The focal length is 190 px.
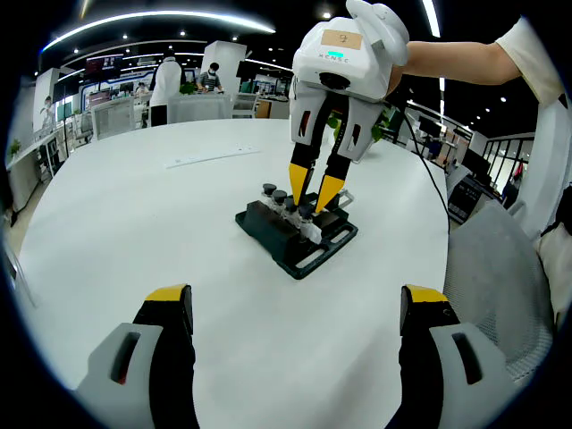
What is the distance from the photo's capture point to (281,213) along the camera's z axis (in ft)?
0.758

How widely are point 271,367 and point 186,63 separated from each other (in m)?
6.652

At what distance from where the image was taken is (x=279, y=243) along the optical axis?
20.9 centimetres

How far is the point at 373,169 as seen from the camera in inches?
25.70

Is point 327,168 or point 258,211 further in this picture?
point 258,211

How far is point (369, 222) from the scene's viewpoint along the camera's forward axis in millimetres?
339

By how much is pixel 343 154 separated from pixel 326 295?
5.97 inches

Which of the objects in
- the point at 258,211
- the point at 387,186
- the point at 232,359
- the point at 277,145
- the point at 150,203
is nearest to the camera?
the point at 232,359

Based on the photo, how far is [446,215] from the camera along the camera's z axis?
469 millimetres

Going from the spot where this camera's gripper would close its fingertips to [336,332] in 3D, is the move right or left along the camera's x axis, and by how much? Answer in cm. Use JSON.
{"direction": "right", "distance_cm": 4.0}

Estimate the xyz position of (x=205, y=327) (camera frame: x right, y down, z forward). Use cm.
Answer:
(-8.1, 11.1, 13.5)

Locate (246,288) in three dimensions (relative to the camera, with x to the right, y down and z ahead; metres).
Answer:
(-0.050, 0.086, 0.184)

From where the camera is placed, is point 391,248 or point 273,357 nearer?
point 273,357

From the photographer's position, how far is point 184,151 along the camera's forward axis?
1.569 feet

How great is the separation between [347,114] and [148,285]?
271mm

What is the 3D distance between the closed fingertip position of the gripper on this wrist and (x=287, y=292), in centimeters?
8.2

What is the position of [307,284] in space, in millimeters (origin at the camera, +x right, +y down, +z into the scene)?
(16, 88, 203)

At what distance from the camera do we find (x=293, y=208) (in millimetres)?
223

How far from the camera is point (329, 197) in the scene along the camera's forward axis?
0.190 metres

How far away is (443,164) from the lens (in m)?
3.747

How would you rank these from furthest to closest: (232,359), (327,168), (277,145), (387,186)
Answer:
(277,145), (387,186), (327,168), (232,359)

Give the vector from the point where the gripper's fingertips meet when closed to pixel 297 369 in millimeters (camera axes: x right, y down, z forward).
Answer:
(0, 82, 3)

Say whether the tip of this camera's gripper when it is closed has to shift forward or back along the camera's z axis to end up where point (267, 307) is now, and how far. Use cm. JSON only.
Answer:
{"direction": "forward", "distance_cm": 5.4}

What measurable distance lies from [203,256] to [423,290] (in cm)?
22.2

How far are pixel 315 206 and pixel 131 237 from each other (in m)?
0.256

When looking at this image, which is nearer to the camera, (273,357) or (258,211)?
(273,357)

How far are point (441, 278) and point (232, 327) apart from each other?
1.072 ft
